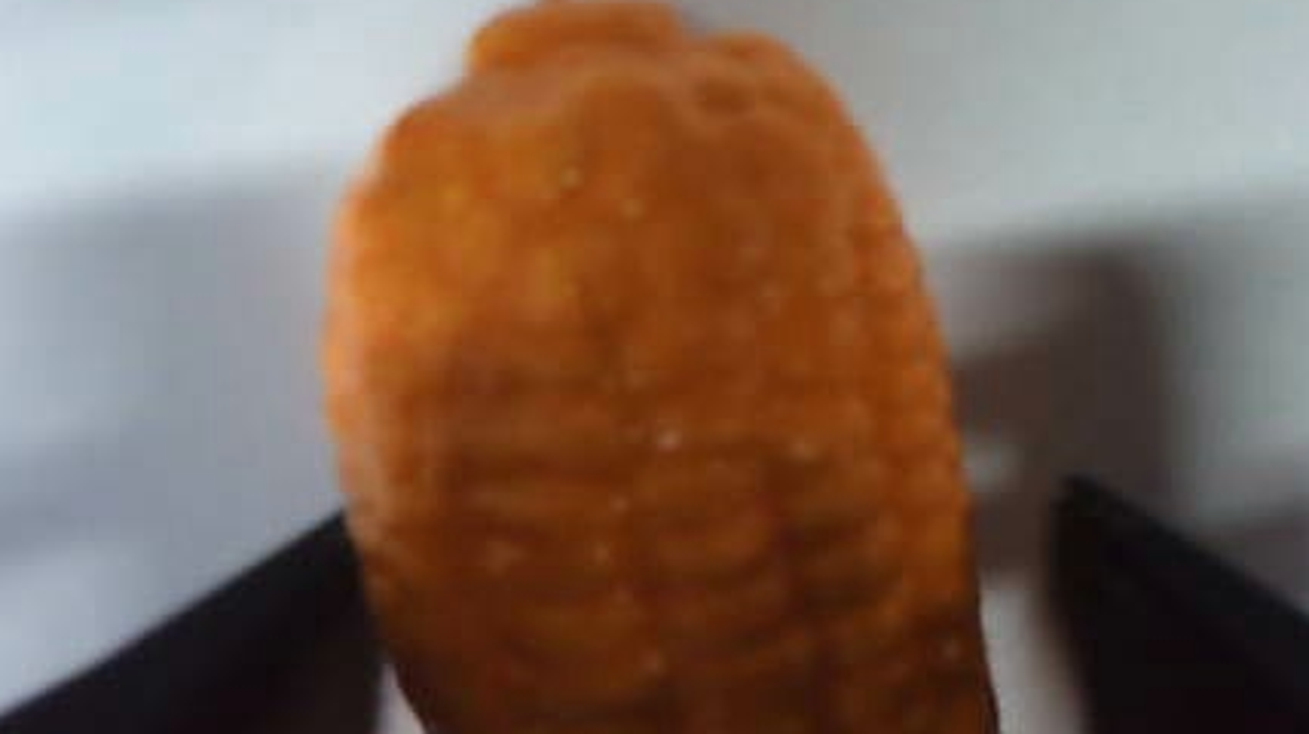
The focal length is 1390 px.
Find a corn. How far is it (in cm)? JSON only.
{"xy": [649, 493], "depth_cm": 9.7}
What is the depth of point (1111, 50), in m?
0.149
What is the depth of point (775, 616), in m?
0.099
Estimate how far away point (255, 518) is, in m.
0.147
